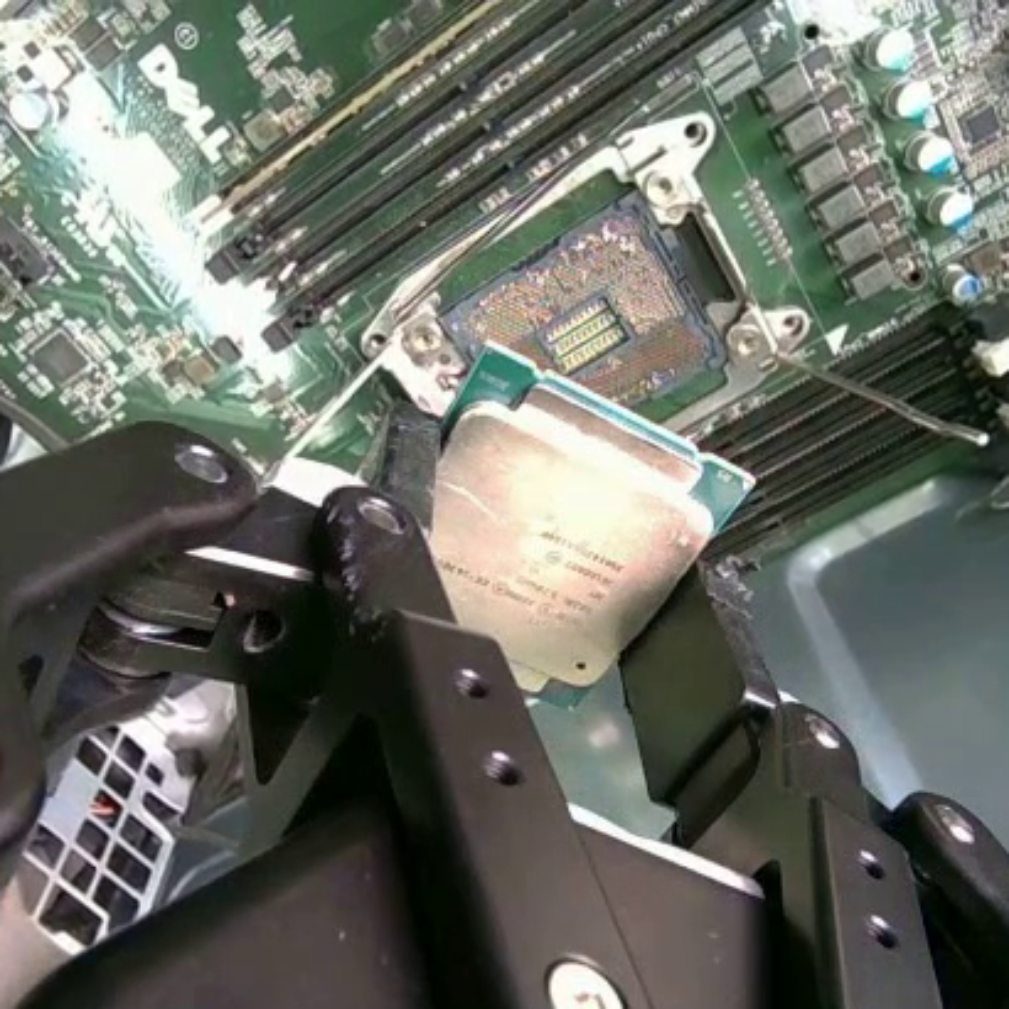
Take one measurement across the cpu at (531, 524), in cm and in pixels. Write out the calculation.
Physical span ≈ 4.0 cm
Edge pixels: (436, 474), (666, 596)
Span in the image = √((666 − 436)² + (596 − 474)²) = 260 px
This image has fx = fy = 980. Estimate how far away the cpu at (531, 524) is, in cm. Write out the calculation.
Distance = focal length × physical span ÷ span in the image = 980 × 4.0 ÷ 260 = 15.1 cm
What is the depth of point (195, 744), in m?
0.358
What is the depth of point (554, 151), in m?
0.232
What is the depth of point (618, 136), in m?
0.231
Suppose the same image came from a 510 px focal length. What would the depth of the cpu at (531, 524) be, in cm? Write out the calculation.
Distance = focal length × physical span ÷ span in the image = 510 × 4.0 ÷ 260 = 7.8 cm
